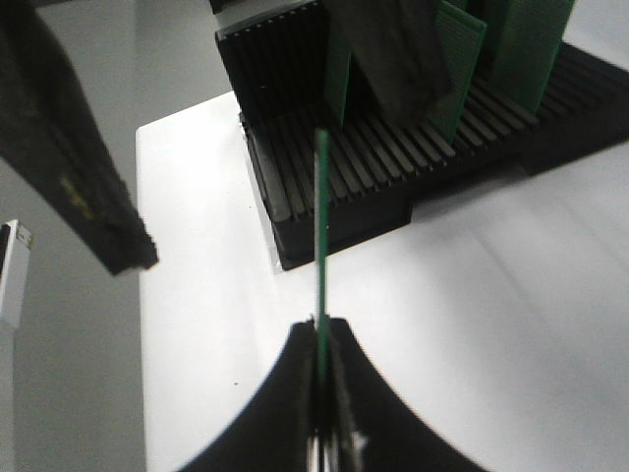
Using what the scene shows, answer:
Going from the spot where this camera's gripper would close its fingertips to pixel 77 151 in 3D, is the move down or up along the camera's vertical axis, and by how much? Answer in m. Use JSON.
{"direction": "up", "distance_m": 0.047}

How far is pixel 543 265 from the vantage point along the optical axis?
28.4 cm

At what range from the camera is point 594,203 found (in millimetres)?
303

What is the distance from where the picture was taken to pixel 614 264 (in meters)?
0.273

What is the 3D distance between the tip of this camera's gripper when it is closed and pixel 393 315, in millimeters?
177

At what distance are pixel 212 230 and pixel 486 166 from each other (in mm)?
203

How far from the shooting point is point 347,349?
0.096 m

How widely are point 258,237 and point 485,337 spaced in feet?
0.557

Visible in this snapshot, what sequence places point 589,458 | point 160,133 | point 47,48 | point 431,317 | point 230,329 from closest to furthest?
point 47,48 → point 589,458 → point 431,317 → point 230,329 → point 160,133

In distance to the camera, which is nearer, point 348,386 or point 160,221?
point 348,386

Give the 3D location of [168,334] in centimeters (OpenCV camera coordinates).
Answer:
(-9.3, 7.2, 31.7)

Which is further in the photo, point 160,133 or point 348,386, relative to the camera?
point 160,133

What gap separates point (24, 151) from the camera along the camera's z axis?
0.097 metres

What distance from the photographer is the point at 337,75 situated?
1.231ft

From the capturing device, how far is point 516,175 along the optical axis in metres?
0.327

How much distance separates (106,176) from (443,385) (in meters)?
0.206

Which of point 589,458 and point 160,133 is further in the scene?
point 160,133

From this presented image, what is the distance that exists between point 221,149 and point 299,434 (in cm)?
39.5

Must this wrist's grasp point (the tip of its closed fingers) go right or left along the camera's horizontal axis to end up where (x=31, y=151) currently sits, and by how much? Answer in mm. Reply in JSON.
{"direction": "left", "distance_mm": 58}

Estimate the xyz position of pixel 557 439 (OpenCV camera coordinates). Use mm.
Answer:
(112, 98, 223)

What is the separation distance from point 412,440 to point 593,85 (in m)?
0.328

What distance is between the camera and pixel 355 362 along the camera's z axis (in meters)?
0.091

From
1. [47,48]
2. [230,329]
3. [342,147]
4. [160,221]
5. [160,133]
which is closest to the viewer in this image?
[47,48]

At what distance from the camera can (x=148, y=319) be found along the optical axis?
13.02 inches

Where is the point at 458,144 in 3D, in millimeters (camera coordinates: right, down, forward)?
(97, -53, 320)

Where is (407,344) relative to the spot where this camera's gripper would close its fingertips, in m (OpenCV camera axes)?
(0.051, 0.035, 0.155)
